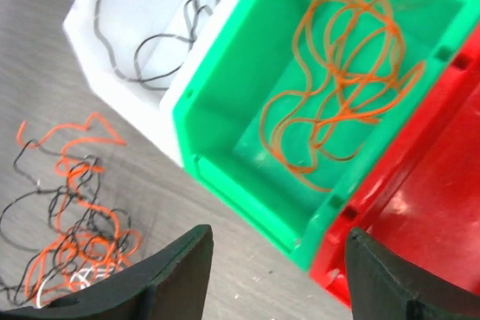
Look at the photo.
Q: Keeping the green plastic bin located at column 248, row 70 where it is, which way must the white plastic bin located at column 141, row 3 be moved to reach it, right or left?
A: right
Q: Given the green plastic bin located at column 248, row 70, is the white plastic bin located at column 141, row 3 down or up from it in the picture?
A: up
